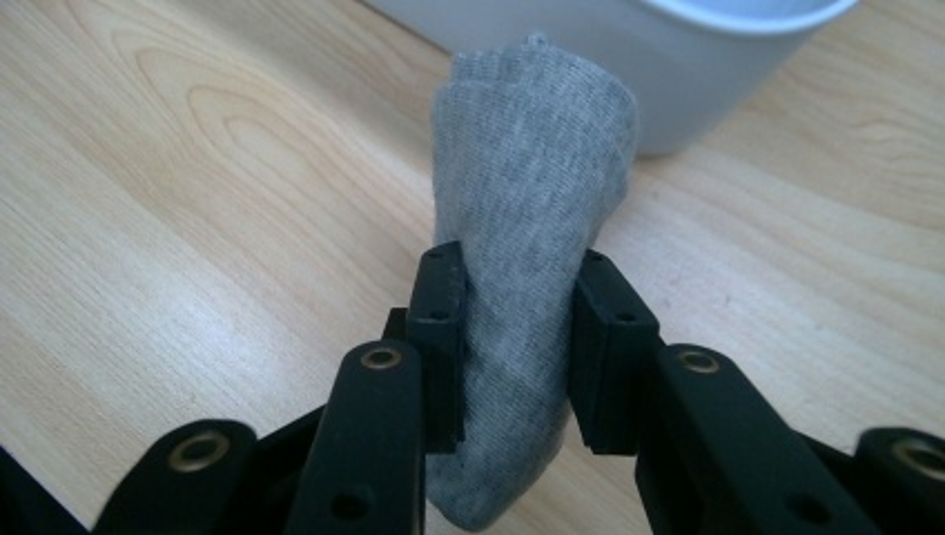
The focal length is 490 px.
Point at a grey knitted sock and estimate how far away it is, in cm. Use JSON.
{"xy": [533, 110], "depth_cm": 8.1}
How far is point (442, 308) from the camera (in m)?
0.076
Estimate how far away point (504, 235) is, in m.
0.084
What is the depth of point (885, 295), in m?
0.172
